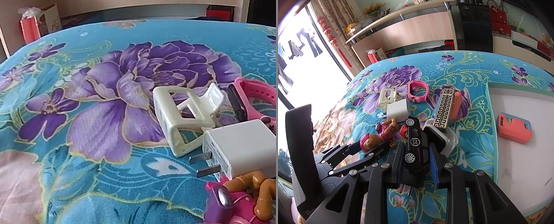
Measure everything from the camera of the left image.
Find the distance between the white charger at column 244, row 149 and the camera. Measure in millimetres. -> 135 mm.
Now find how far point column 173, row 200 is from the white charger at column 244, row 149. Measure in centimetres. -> 5.4 cm.
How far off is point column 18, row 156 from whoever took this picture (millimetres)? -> 205 mm.
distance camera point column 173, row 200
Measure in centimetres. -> 14.3 cm.
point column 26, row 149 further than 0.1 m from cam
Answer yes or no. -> Yes.
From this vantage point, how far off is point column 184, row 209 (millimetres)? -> 136 mm.
